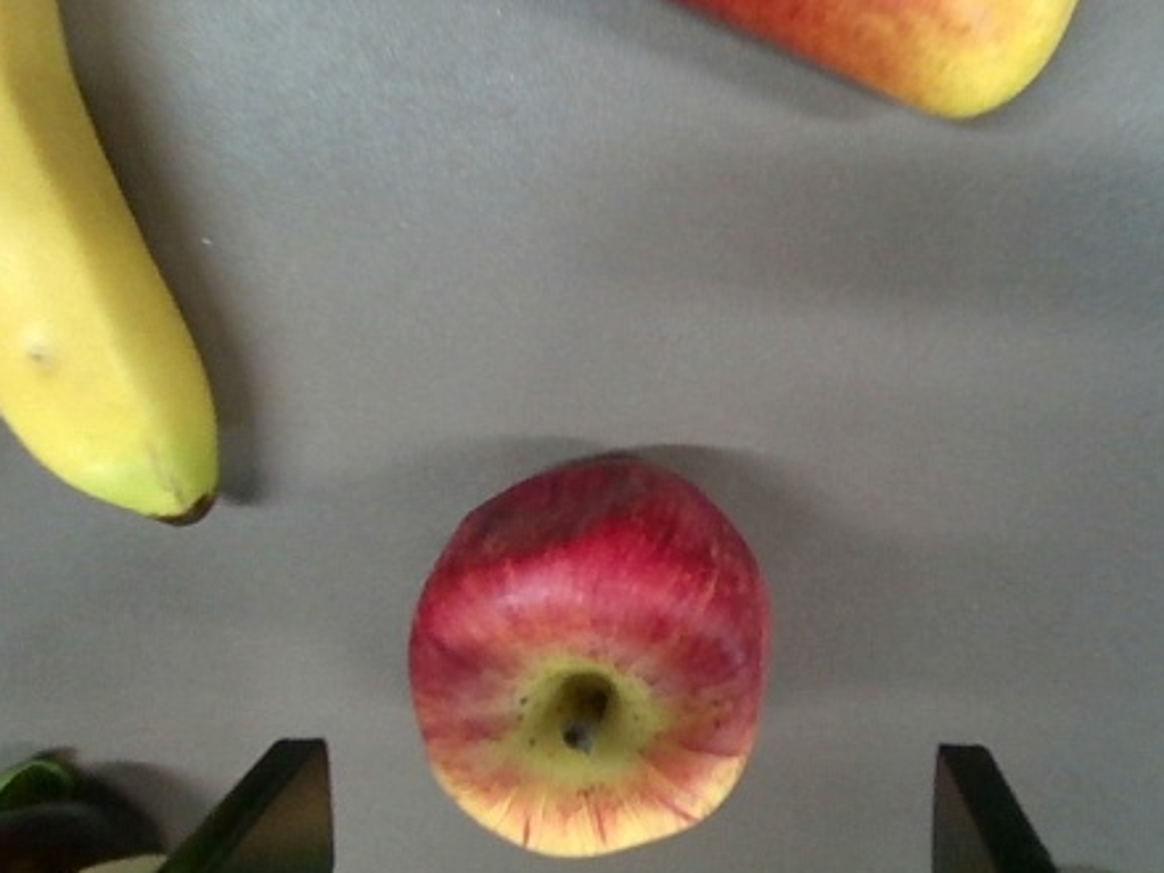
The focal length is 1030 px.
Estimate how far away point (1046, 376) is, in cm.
22.5
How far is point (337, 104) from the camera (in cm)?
21.1
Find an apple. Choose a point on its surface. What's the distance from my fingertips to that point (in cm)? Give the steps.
Where the fingertips would meet: at (632, 801), depth ≈ 16.4 cm
Apple: at (591, 628), depth ≈ 17.5 cm
Forward = object depth − fingertip depth = 17.5 − 16.4 = 1.1 cm
Right of the fingertips ≈ -0.8 cm
Down from the fingertips ≈ -2.6 cm
Distance = √(forward² + right² + down²) = √(1.1² + (-0.8)² + (-2.6)²) = 2.9 cm
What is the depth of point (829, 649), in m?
0.24
